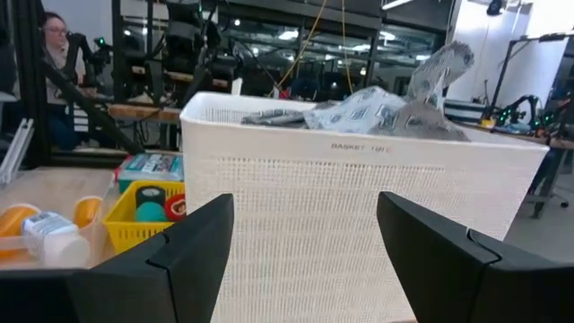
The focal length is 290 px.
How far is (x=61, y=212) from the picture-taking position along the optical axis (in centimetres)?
48.4

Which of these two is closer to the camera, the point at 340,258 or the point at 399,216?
the point at 399,216

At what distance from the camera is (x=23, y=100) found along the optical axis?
616mm

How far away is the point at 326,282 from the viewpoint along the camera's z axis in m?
0.282

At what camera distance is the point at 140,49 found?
0.520 metres

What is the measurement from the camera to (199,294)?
0.073 m

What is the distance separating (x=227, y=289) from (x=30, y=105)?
656 mm

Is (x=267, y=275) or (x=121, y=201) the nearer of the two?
(x=267, y=275)

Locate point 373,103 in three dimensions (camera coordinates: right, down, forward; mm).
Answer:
(87, -57, 288)

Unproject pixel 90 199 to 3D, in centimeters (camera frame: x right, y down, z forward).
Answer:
(-29.4, 5.8, 43.8)

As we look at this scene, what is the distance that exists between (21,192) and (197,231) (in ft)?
2.129

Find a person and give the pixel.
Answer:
(56, 40)

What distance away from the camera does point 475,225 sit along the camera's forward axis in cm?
29.2

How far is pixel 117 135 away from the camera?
66.9cm

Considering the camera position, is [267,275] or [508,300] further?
[267,275]

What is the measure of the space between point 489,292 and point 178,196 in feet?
1.393

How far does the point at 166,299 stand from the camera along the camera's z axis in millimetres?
57

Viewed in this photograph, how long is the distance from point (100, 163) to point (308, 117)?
59.0 centimetres
